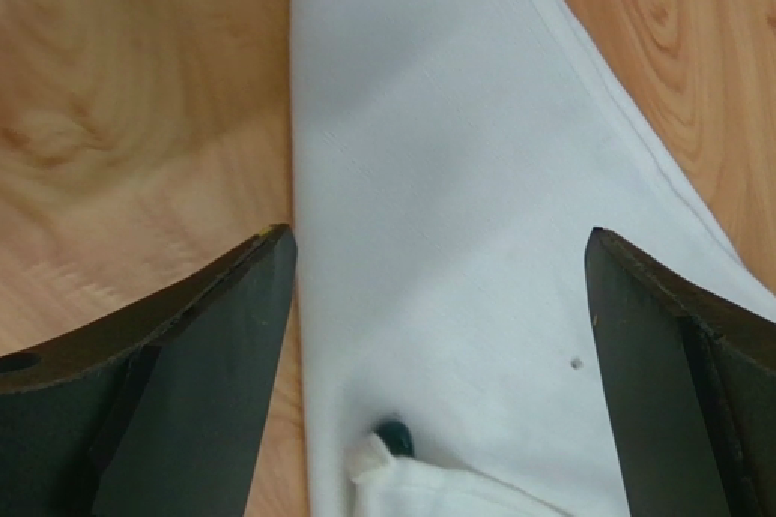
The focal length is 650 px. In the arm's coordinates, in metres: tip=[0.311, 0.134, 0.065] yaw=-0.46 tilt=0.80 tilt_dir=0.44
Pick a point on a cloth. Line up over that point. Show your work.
Cloth: at (454, 172)
Where the gripper would land: (333, 174)
Offset right in the image ≈ 0.044 m
Offset up in the image ≈ -0.005 m
Image right, in the arm's axes = (cos(yaw), sin(yaw)) = (cos(-0.46), sin(-0.46)) = (0.896, -0.444)
Image up, in the arm's axes = (-sin(yaw), cos(yaw)) = (0.444, 0.896)
Move = offset right × image right + offset up × image up = 0.044 × (0.896, -0.444) + (-0.005) × (0.444, 0.896) = (0.037, -0.024) m
Goal = tip + move = (0.311, 0.134) + (0.037, -0.024) = (0.348, 0.110) m
Distance to move = √(0.037² + (-0.024)²) = 0.044 m
Already lined up (within 0.02 m)? 0.044 ≥ 0.02, so no
